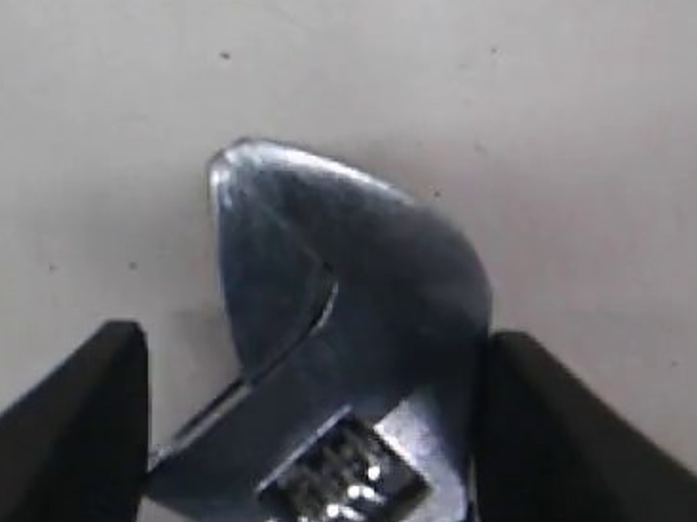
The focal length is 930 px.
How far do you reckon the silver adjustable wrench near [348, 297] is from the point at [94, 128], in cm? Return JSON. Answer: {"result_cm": 4.8}
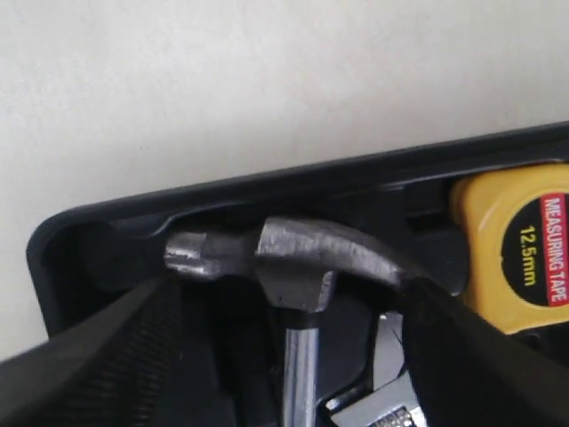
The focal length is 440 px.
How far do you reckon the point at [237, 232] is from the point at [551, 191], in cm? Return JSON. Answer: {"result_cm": 11.0}
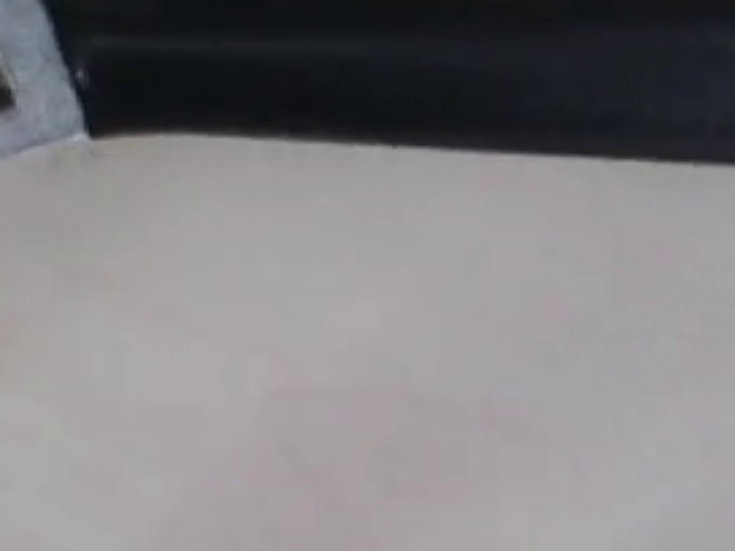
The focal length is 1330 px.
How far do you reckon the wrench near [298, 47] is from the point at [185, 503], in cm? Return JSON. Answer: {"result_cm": 8.3}
